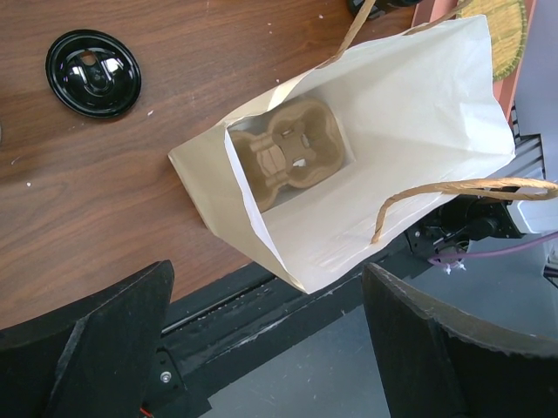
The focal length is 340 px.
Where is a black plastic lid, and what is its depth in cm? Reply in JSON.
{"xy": [93, 74], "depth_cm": 36.9}
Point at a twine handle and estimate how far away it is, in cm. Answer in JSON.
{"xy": [454, 187], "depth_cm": 15.4}
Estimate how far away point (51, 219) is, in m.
0.374
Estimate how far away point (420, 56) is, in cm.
28.8
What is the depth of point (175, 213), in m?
0.428
